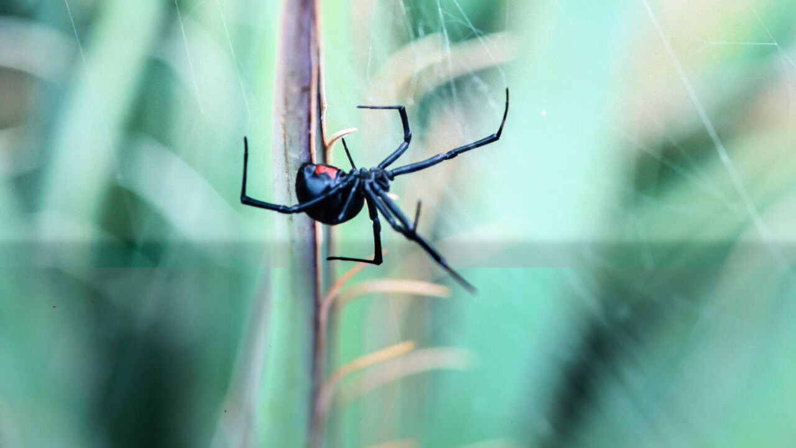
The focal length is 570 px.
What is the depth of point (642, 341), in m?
0.079
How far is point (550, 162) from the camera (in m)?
0.079
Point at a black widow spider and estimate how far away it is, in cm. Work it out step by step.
Pixel: (362, 189)
Edge pixels: (243, 203), (498, 139)
Apparent size = sqrt((498 - 243)^2 + (203 - 139)^2) = 263 px
Physical size ≈ 3.5 cm
Distance from the camera = focal length * physical size / apparent size = 570 * 3.5 / 263 = 7.6 cm
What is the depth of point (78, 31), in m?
0.077
